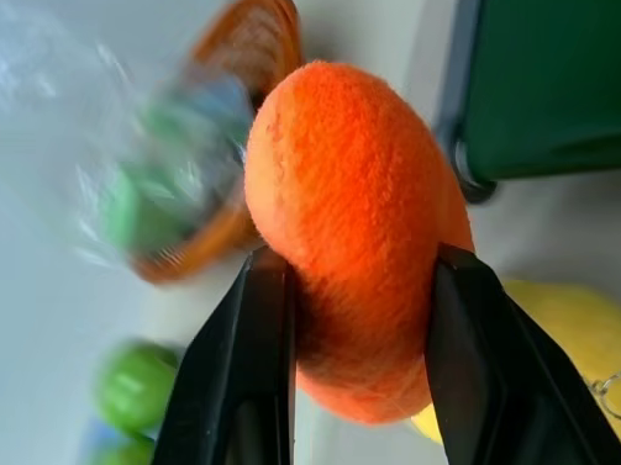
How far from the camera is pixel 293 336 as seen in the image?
0.078 meters

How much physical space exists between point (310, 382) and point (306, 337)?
1.4 cm

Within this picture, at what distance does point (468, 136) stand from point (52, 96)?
0.295m

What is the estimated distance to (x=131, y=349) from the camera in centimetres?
38.4

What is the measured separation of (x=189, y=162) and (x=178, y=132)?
0.027 m

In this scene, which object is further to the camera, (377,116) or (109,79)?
(109,79)

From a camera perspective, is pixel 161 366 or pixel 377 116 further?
pixel 161 366

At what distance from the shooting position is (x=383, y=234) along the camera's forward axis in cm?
8.1

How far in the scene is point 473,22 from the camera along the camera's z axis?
0.209 meters

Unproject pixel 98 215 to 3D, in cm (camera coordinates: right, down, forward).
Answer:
(-16.6, -1.4, 38.2)

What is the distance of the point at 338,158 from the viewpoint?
0.082 metres

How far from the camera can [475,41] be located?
8.17 inches

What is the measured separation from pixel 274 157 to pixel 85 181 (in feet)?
1.072

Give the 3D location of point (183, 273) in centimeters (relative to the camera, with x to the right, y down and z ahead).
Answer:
(-9.2, 2.9, 35.4)

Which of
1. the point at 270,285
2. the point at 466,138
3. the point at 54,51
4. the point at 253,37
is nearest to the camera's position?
the point at 270,285

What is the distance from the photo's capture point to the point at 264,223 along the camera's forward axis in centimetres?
8.8

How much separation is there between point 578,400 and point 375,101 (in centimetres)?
5.6

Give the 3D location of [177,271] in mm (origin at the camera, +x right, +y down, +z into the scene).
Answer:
(-97, 29, 356)

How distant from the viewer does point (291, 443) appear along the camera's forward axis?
0.073 meters

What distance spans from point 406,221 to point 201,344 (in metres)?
0.039

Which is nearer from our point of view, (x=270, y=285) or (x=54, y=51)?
(x=270, y=285)

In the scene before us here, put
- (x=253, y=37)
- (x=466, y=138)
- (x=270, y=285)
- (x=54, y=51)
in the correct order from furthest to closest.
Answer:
(x=253, y=37)
(x=54, y=51)
(x=466, y=138)
(x=270, y=285)

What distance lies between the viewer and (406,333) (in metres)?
0.087
